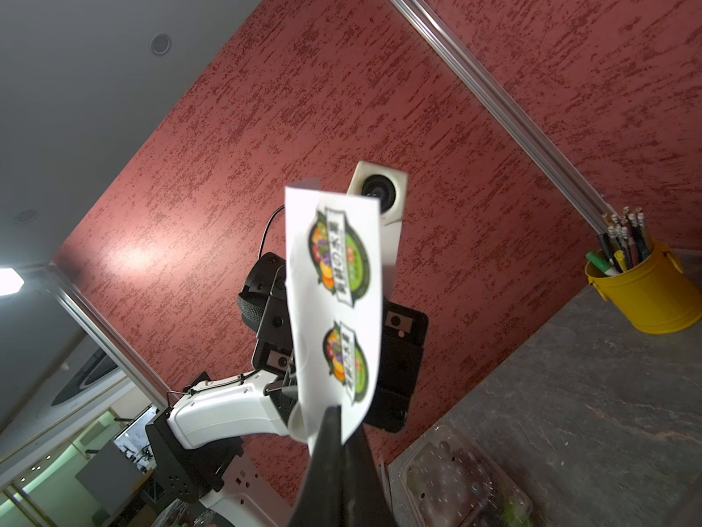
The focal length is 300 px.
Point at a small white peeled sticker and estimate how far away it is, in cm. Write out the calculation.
Pixel: (333, 284)
Edges: (333, 193), (334, 405)
Apparent span = √((334 - 333)² + (405 - 193)²) = 212 px
Real span ≈ 5.7 cm
Depth = focal length × real span / apparent span = 300 × 5.7 / 212 = 8.1 cm
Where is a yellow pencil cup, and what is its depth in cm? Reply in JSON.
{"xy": [658, 298], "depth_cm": 44.4}
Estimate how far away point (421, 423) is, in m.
0.739
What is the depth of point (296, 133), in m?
0.707
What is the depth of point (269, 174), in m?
0.718
